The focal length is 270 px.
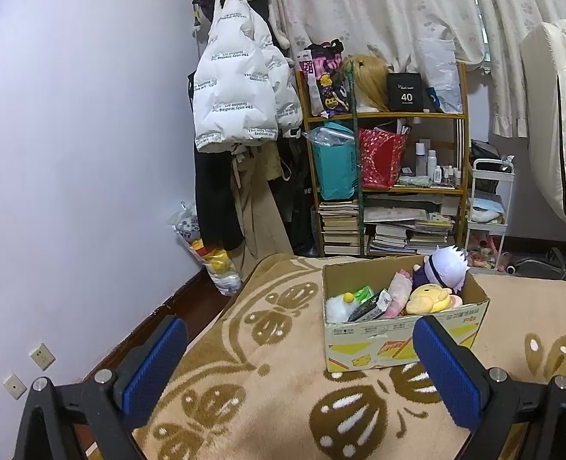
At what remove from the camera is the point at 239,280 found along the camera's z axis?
51.87 inches

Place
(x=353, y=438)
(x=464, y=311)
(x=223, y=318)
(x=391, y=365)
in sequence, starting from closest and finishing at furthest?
(x=353, y=438)
(x=464, y=311)
(x=391, y=365)
(x=223, y=318)

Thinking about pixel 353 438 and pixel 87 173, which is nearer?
pixel 353 438

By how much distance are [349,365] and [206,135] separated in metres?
0.784

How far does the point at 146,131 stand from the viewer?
1040mm

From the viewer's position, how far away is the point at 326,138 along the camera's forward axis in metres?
1.043

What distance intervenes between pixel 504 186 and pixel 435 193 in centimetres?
45.4

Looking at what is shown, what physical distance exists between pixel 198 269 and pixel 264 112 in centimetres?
92.1

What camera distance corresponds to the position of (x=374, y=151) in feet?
3.404

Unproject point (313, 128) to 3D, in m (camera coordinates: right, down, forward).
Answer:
(0.126, -0.441, 1.099)

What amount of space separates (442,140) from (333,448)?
133.7 centimetres

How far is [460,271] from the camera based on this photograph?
0.358 m

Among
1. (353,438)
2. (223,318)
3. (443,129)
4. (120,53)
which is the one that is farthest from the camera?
(443,129)

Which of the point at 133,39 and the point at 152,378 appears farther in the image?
the point at 133,39

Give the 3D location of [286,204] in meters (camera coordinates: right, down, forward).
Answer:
(0.018, -0.125, 1.329)

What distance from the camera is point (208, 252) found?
1.226 metres

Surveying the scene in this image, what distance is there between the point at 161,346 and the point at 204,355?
435 millimetres

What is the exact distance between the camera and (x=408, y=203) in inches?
45.10

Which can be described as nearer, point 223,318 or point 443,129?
point 223,318

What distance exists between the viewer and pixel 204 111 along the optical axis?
81.9cm

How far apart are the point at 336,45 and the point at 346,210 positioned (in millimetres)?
740

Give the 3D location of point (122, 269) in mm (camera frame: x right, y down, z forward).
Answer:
(-701, 163, 1004)

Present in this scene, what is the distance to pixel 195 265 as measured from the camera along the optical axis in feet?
4.553
